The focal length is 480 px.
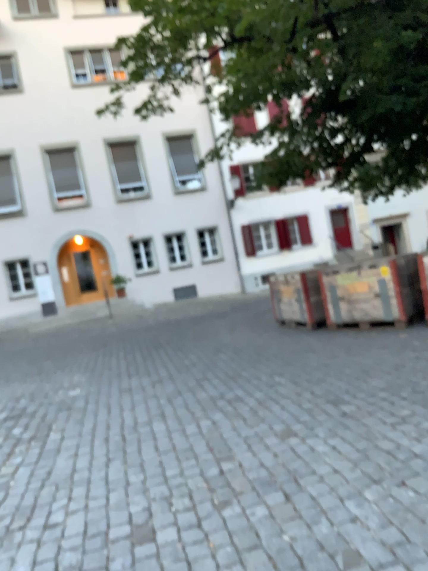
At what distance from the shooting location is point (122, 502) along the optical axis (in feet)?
9.39

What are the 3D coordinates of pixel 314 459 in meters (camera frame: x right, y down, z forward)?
(0.63, 1.12, 3.02)

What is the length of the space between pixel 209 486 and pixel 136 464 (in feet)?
2.37

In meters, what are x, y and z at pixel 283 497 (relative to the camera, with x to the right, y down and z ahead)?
(0.38, 1.18, 2.62)

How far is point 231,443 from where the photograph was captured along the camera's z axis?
3.48 meters

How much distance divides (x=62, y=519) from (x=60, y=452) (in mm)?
1143

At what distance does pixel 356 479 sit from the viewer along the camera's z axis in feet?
8.82

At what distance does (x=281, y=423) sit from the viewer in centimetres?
373

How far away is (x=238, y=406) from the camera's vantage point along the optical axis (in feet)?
14.3

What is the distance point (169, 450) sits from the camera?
139 inches

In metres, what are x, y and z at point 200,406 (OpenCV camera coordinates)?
(-0.12, 1.18, 4.53)

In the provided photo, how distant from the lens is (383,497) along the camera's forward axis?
2.47 m

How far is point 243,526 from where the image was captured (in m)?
2.41

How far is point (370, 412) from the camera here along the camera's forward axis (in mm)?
3666
